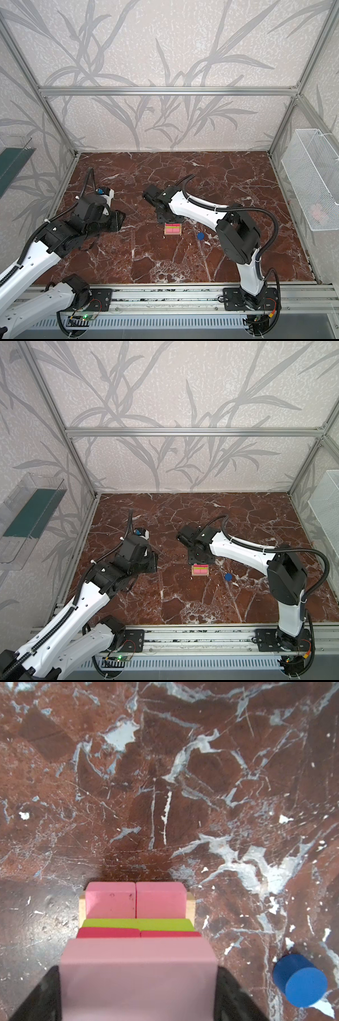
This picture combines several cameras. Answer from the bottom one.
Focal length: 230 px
tool tip to the tower seen at (135, 903) (cm): 4
